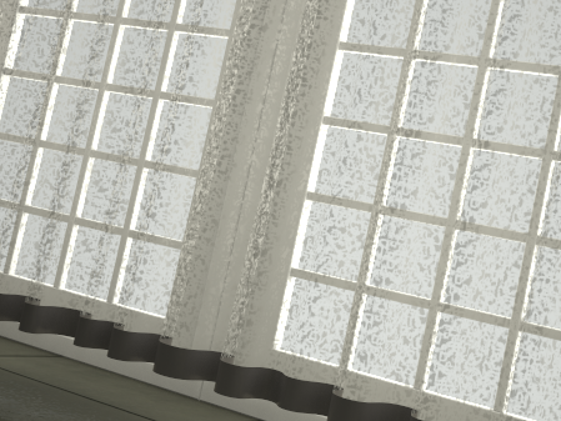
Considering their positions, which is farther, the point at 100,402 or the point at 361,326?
the point at 100,402

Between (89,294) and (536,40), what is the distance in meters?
1.02

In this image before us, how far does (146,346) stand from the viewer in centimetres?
221

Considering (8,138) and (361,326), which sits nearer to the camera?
(361,326)

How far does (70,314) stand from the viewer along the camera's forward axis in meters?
2.36

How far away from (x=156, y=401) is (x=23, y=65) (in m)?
0.79

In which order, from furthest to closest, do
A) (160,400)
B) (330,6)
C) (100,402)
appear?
(160,400)
(100,402)
(330,6)

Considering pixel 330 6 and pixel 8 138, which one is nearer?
pixel 330 6

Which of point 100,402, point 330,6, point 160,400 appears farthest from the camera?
point 160,400

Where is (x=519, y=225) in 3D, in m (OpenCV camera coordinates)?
(0.40, 0.03, 1.85)

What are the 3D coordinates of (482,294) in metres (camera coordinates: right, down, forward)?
(0.34, 0.14, 1.84)

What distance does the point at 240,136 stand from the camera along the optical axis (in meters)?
2.10

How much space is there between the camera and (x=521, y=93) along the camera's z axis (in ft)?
6.03

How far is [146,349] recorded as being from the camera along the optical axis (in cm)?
222

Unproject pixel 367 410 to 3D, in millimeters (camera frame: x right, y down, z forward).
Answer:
(149, 338, 1886)

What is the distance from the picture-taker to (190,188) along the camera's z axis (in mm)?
2219

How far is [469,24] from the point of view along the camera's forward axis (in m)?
1.92

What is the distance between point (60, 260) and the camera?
2322 millimetres

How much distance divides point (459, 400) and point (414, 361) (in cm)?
12

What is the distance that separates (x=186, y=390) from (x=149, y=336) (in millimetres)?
320

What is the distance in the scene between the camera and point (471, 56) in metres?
1.93

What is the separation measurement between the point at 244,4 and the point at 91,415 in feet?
2.70

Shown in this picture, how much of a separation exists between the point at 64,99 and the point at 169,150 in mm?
353
